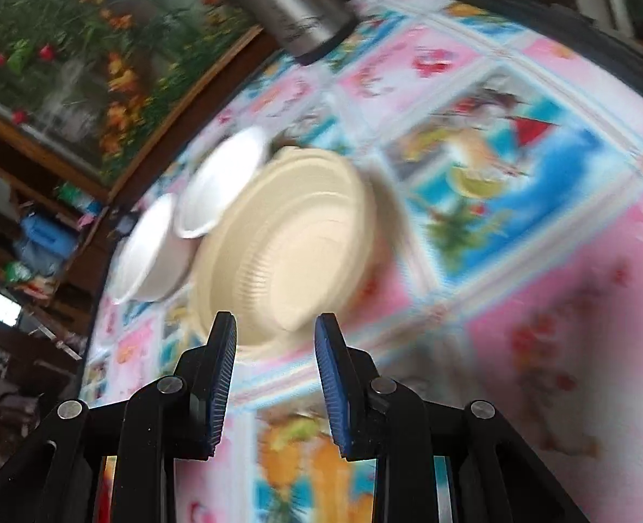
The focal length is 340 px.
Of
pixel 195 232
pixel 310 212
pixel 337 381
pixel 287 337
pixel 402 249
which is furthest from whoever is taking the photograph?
pixel 195 232

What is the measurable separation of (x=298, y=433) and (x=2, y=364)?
15.800ft

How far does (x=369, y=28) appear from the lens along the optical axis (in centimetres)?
36.3

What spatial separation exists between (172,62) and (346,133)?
47.27 inches

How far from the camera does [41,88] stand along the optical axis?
0.923 metres

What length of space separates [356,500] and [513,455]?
114 mm

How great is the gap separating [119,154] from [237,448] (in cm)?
150.2

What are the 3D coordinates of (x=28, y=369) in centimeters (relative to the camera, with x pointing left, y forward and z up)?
(335.0, 264.4, -136.7)

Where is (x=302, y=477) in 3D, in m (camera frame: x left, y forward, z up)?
(0.006, 0.161, -0.122)

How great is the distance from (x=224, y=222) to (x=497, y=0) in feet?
1.116

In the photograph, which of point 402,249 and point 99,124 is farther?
point 99,124

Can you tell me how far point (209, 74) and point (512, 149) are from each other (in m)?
1.230

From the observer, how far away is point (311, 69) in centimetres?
41.0

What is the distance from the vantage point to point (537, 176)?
153 millimetres

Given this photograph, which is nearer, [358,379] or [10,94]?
[358,379]

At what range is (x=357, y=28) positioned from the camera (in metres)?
0.382

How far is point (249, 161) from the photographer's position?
0.328 meters

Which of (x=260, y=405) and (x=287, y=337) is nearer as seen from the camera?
(x=287, y=337)

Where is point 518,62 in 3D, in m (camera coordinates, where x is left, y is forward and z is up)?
(-0.154, 0.186, 0.142)

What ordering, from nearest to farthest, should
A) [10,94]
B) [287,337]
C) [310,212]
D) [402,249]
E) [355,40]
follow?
[287,337] → [402,249] → [310,212] → [355,40] → [10,94]

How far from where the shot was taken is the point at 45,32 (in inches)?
29.34

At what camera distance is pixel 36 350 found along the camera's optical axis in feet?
8.684

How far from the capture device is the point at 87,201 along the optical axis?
4.365ft
